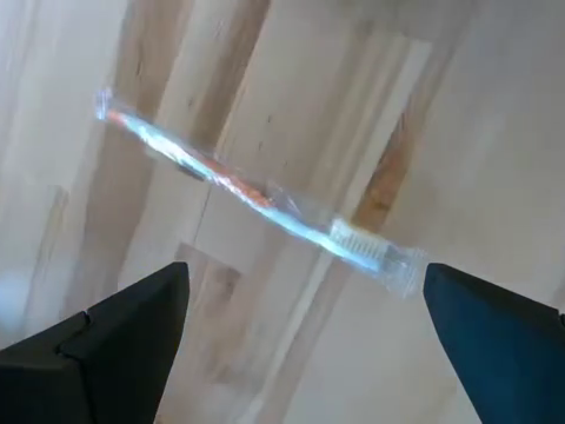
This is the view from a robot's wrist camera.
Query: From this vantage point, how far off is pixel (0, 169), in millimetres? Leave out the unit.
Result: 263
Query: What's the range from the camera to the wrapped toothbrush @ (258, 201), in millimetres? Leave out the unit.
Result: 218
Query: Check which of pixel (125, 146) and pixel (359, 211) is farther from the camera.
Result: pixel (125, 146)
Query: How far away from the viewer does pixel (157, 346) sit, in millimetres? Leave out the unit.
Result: 83
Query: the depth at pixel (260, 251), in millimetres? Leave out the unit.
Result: 221
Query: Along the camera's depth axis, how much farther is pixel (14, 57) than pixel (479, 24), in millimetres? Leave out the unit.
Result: 69
